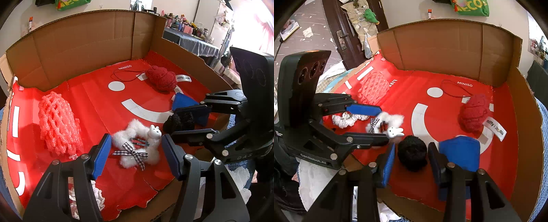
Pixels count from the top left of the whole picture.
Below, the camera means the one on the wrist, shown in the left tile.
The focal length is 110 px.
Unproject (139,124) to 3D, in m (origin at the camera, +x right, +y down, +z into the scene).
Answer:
(0.005, 0.020, 0.133)

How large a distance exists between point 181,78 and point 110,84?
0.139 m

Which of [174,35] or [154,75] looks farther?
[174,35]

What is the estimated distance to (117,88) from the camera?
191 millimetres

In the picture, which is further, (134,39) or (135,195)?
(134,39)

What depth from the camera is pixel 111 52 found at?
0.695 feet

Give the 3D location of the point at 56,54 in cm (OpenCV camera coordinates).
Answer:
(-14.6, -10.1, 13.4)

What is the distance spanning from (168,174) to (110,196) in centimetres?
7.2

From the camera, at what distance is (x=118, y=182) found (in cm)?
9.7

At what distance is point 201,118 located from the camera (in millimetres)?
157

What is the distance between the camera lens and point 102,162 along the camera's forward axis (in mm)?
81

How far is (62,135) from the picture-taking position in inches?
3.33

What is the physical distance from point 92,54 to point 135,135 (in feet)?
0.599

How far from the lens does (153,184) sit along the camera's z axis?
0.096 metres

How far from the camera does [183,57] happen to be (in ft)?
0.671

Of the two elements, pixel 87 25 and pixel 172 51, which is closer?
pixel 87 25

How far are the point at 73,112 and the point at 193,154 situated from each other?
187mm
